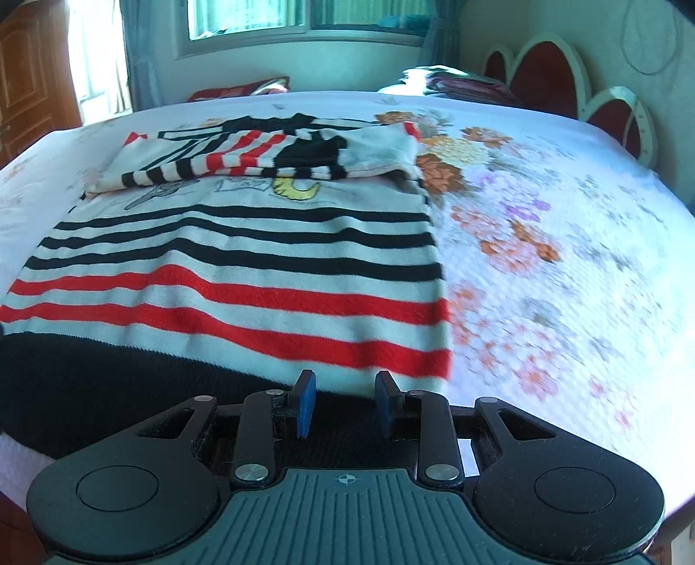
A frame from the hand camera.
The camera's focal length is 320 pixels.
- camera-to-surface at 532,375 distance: 18cm
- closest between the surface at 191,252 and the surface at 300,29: the surface at 191,252
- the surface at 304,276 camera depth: 23cm
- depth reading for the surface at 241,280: 22cm
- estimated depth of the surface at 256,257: 24cm
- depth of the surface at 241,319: 20cm
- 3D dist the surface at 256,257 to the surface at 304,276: 4cm
